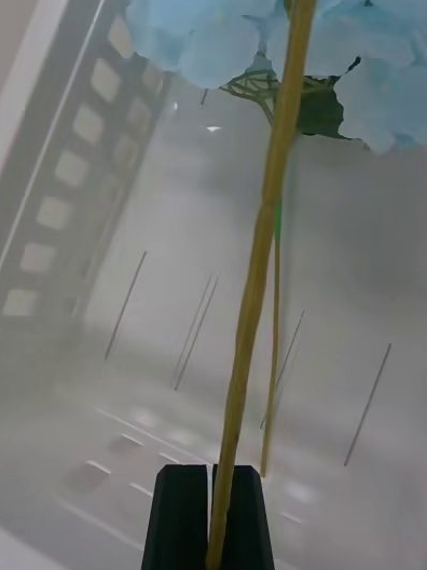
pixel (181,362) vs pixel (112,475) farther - Pixel (181,362)
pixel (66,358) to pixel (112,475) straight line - 86 mm
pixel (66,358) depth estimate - 272 mm
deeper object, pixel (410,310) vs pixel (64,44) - Pixel (410,310)
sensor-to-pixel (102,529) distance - 179 mm
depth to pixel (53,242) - 227 mm
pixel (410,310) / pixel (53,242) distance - 200 mm
